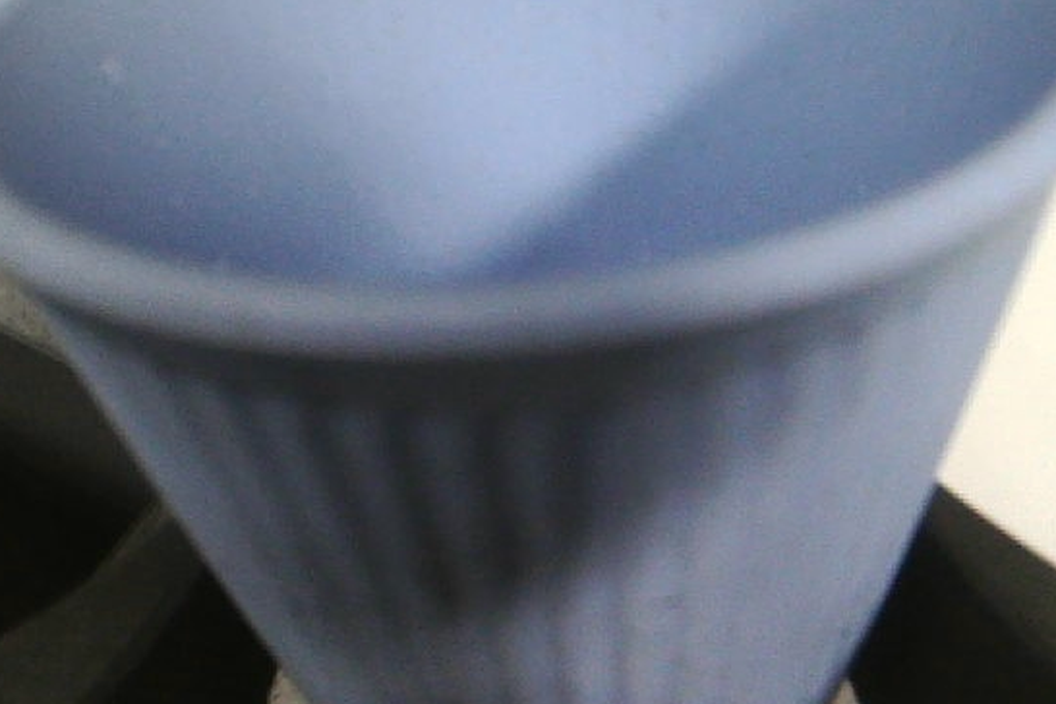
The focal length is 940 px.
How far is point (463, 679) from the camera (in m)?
0.069
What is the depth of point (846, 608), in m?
0.075
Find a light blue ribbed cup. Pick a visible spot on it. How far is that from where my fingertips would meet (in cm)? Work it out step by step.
Where the fingertips would meet: pixel (573, 508), depth ~ 11.7 cm
Light blue ribbed cup: pixel (519, 217), depth ~ 12.7 cm
Ahead = object depth - fingertip depth = 12.7 - 11.7 = 1.0 cm
Right of the fingertips ~ -0.7 cm
Down from the fingertips ~ -3.6 cm
Total distance = sqrt(ahead**2 + right**2 + down**2) = sqrt(1.0**2 + (-0.7)**2 + (-3.6)**2) = 3.8 cm
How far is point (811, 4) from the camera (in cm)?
10.0
